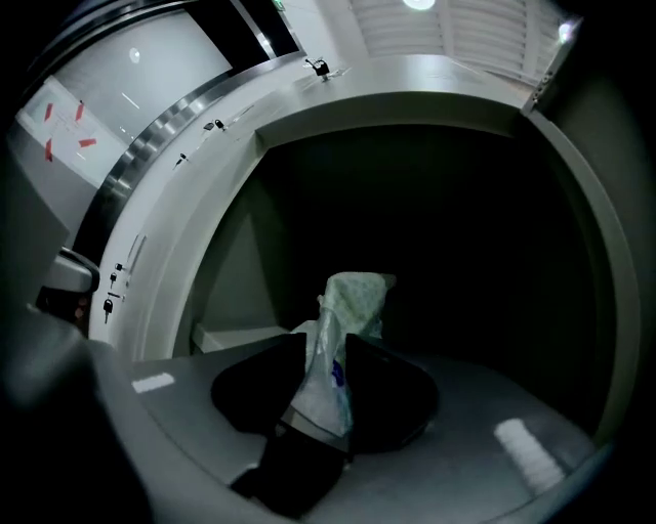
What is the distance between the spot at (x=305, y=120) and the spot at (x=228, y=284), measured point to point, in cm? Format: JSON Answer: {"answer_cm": 18.5}
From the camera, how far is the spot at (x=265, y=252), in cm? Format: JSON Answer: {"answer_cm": 20.0}
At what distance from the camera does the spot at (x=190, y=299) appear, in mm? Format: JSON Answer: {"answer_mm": 112}
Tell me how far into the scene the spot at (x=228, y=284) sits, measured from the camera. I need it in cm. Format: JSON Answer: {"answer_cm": 15.1}
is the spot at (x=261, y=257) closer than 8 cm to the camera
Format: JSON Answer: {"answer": false}
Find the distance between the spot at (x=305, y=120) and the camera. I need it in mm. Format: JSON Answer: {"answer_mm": 116}
